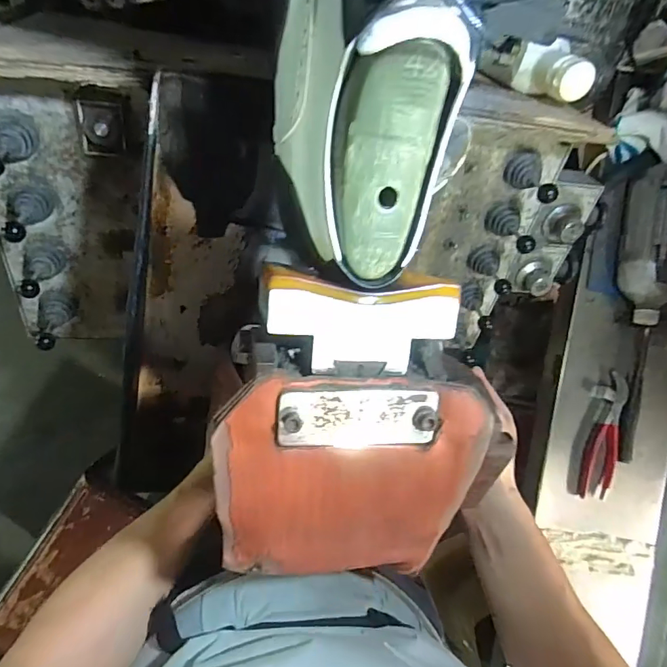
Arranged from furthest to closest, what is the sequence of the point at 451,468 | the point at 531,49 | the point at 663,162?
the point at 663,162 → the point at 531,49 → the point at 451,468

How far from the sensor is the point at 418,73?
0.621 ft

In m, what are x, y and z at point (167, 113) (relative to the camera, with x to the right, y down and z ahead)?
(-0.138, -0.181, 0.384)

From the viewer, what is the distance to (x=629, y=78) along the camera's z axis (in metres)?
0.793

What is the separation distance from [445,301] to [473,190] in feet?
1.305

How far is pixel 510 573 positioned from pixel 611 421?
463 mm

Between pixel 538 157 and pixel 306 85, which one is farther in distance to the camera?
pixel 538 157

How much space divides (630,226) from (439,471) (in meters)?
0.689

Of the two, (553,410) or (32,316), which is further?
(553,410)

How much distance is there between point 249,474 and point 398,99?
7.34 inches

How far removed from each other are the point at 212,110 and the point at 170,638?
1.395 ft

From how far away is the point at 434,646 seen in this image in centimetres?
34.7

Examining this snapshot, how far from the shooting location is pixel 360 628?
13.98 inches

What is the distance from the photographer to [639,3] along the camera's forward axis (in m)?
0.709

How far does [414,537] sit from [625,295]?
636 mm

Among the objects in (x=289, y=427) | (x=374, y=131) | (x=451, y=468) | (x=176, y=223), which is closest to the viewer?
(x=374, y=131)

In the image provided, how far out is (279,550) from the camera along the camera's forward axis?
0.272 m

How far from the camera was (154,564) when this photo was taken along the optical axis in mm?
378

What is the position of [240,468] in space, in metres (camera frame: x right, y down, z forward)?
(-0.048, 0.069, 0.234)

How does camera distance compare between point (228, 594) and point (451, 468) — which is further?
point (228, 594)

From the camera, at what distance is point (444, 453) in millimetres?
254

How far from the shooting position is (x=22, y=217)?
1.506ft

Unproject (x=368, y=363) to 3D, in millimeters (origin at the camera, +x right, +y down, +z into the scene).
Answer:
(18, 16, 247)
